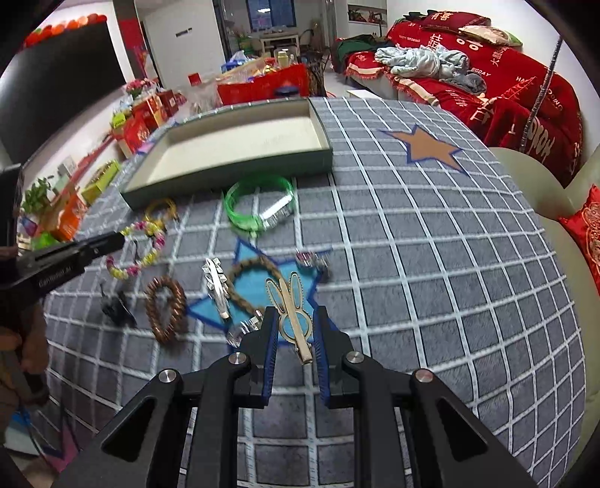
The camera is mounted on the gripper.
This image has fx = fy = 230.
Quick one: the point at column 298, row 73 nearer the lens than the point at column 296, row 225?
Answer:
no
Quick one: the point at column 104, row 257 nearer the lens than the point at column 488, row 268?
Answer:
no
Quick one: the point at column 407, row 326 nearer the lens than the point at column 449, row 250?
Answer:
yes
